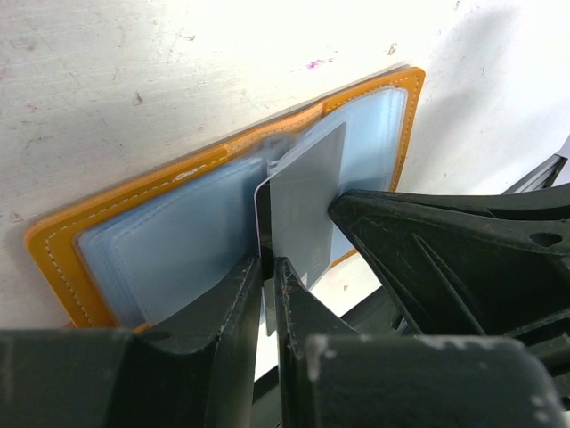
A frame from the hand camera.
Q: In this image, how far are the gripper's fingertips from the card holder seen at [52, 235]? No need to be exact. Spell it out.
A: eight centimetres
